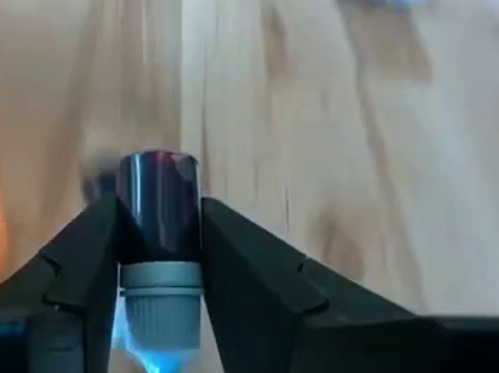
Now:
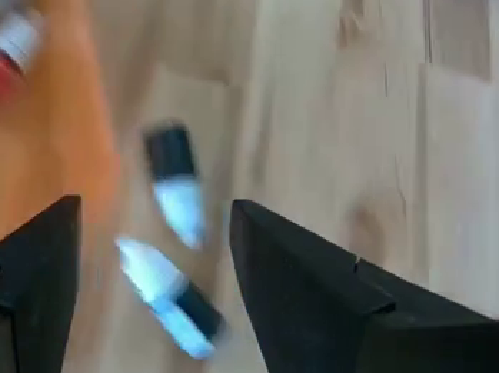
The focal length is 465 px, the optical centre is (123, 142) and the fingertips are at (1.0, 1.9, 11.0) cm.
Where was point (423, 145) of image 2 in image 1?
[380, 151]
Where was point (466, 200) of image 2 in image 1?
[443, 197]
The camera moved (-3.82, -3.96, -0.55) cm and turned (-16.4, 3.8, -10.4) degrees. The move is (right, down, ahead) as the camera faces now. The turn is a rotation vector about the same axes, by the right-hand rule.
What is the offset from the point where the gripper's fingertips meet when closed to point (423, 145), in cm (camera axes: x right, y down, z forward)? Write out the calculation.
Match in image 1: (380, 151)
Lens distortion: small
With the camera's turn undone = (380, 151) rotated by (16.4, -3.8, 10.4) degrees = (352, 62)
Shift in y = 62 − 145 = -83 px
Pixels from centre = 62 − 142 = -80 px
Depth = (focal length × move down − pixels from centre × move ahead) ÷ shift = (465 × (-3.96) − (-80) × (-0.55)) ÷ (-83) = (-1841.4 − 44) ÷ (-83) = -1885.4 ÷ (-83) = 22.7 cm
Right of the camera ≈ 14.9 cm
Down from the camera ≈ 0.1 cm
Offset = (right, down, depth) − fingertips = (14.9, 0.1, 22.7) − (1.0, 1.9, 11.0) = (13.9, -1.8, 11.7) cm
Between the fingers? no
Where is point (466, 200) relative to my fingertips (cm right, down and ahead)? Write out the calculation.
Match in image 1: (443, 197)
Lens distortion: small
With the camera's turn undone = (443, 197) rotated by (16.4, -3.8, 10.4) degrees = (394, 116)
Shift in y = 116 − 200 = -84 px
Pixels from centre = 116 − 142 = -26 px
Depth = (focal length × move down − pixels from centre × move ahead) ÷ shift = (465 × (-3.96) − (-26) × (-0.55)) ÷ (-84) = (-1841.4 − 14.3) ÷ (-84) = -1855.7 ÷ (-84) = 22.1 cm
Right of the camera ≈ 16.6 cm
Down from the camera ≈ 2.8 cm
Offset = (right, down, depth) − fingertips = (16.6, 2.8, 22.1) − (1.0, 1.9, 11.0) = (15.6, 0.9, 11.1) cm
Between the fingers? no
